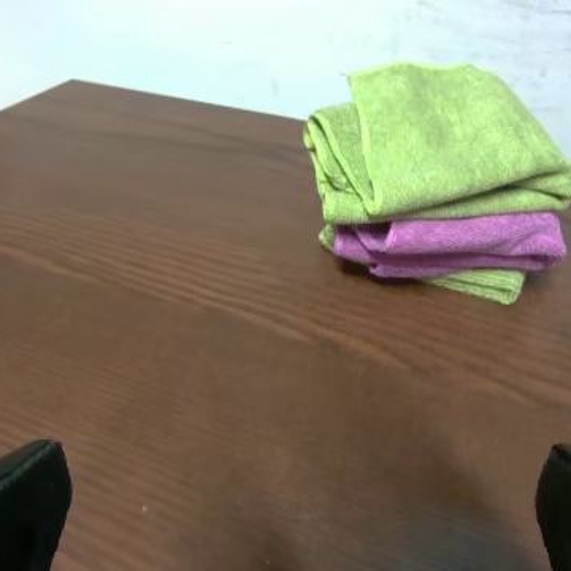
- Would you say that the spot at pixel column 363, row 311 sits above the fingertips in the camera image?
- Yes.
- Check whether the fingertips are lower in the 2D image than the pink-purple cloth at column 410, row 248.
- Yes.
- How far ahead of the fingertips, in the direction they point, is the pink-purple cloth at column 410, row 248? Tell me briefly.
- That'd be 9.1 in.
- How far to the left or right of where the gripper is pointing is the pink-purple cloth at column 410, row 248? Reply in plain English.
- 2.7 in to the right to line up with the pink-purple cloth at column 410, row 248.
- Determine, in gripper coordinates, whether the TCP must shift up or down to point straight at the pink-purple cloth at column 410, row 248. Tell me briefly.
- Move down.
